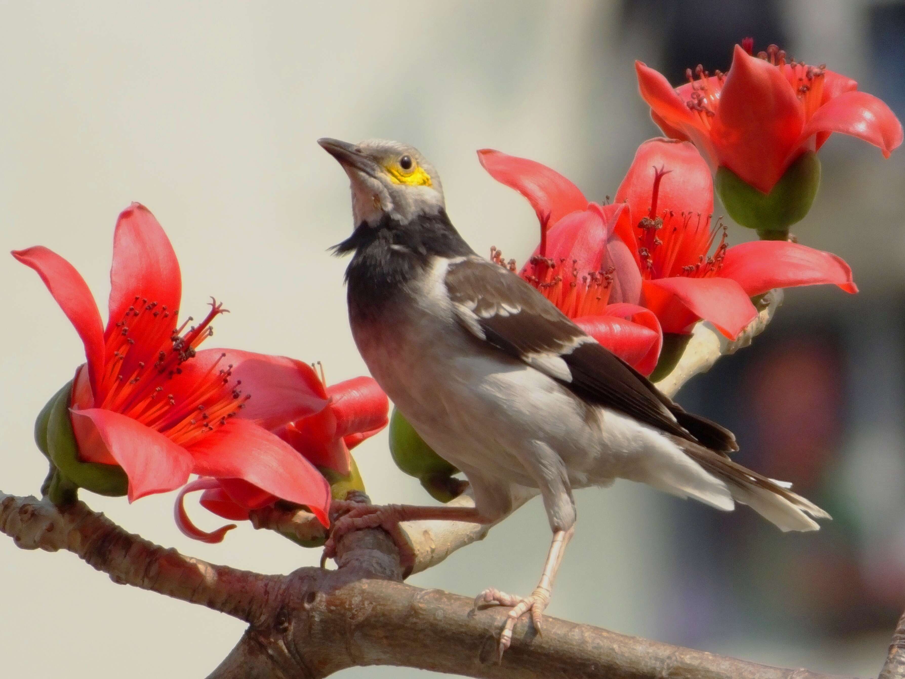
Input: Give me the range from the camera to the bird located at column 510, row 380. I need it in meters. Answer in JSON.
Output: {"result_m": 0.598}
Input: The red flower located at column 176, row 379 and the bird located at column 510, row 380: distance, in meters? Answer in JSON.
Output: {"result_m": 0.142}
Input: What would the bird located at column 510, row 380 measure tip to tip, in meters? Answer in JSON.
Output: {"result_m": 0.269}
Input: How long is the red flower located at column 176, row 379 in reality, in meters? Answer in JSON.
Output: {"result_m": 0.145}
